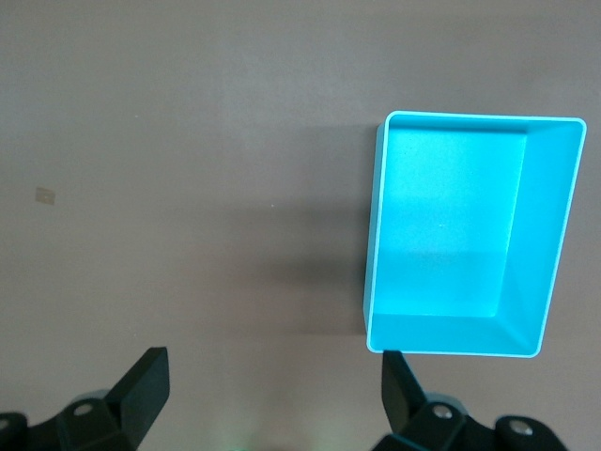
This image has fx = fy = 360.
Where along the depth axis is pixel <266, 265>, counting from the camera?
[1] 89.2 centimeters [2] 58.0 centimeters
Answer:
2
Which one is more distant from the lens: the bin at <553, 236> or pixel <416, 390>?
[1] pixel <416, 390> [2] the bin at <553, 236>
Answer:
2
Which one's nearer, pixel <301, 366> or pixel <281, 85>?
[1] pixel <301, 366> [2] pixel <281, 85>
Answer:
2
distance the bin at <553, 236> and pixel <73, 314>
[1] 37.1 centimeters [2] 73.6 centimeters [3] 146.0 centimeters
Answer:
2
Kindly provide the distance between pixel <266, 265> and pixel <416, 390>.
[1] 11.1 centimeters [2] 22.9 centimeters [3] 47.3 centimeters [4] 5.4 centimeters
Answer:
3
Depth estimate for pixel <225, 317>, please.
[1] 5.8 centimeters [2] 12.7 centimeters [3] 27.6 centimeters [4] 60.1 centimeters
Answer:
4
